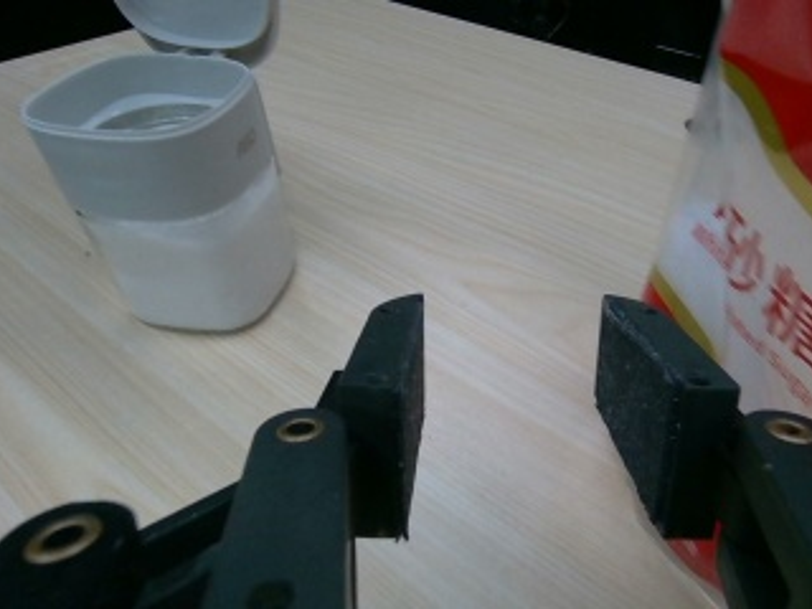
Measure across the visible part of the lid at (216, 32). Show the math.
Physical size ≈ 6.2 cm
Opposite edges: (140, 32), (275, 32)
Size in pixels = 275 − 140 = 135 px
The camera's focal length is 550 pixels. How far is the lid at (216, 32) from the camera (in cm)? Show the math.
Depth = focal length × physical size ÷ size in pixels = 550 × 6.2 ÷ 135 = 25.3 cm
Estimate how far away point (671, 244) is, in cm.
19.2
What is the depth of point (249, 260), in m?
0.247
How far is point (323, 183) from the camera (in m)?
0.361
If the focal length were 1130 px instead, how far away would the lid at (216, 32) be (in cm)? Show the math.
Depth = focal length × physical size ÷ size in pixels = 1130 × 6.2 ÷ 135 = 51.9 cm
